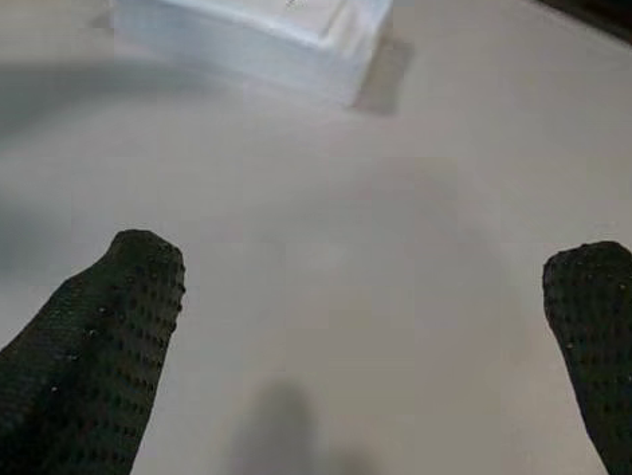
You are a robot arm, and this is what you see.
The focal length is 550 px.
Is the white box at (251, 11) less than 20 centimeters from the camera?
no
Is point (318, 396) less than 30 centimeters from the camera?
yes
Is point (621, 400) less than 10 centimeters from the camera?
yes
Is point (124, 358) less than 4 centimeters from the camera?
no
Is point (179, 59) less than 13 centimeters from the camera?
no
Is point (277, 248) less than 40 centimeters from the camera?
yes
